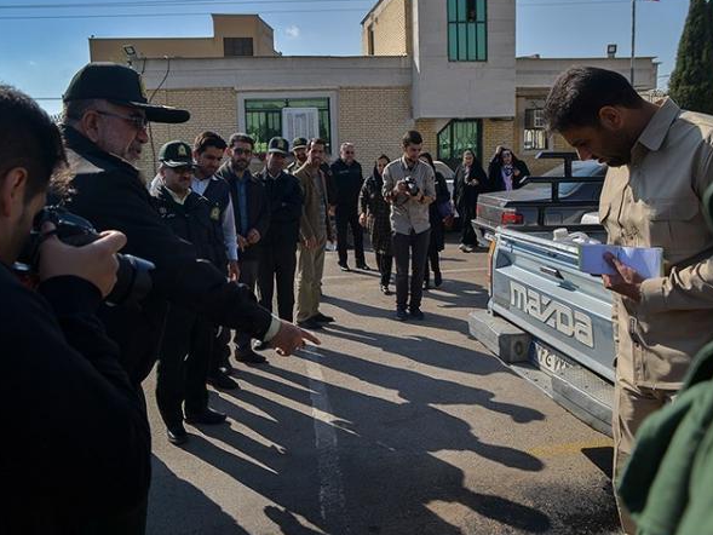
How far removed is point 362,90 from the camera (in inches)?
812

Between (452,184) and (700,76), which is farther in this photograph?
(700,76)

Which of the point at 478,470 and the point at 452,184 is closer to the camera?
the point at 478,470

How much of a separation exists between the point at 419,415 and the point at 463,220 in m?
8.25

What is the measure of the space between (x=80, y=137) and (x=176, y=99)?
1865 cm

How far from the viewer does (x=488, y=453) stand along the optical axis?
3.86m

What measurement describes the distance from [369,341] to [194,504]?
3208mm

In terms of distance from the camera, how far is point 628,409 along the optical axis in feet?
8.08

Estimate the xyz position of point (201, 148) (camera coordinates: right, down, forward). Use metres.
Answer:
(-1.33, -1.02, 5.26)

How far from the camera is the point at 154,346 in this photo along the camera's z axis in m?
2.24

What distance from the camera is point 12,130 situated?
1247mm

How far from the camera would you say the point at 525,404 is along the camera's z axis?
4.64 metres

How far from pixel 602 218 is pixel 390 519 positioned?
5.84 feet

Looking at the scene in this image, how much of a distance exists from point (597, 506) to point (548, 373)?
2.43 ft

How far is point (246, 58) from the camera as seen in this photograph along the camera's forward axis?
19.8m

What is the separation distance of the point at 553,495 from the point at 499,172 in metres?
9.07

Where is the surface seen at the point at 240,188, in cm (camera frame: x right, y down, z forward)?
(-112, -76, 589)

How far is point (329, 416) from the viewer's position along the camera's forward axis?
449cm

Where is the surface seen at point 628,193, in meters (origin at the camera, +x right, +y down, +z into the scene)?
(1.05, -0.29, 2.45)

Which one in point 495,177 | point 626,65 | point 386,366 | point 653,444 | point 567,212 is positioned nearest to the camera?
point 653,444

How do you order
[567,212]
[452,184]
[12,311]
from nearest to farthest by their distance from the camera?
[12,311] < [567,212] < [452,184]

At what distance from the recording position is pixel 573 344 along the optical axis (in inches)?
135

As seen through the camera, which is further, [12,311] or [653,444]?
[12,311]
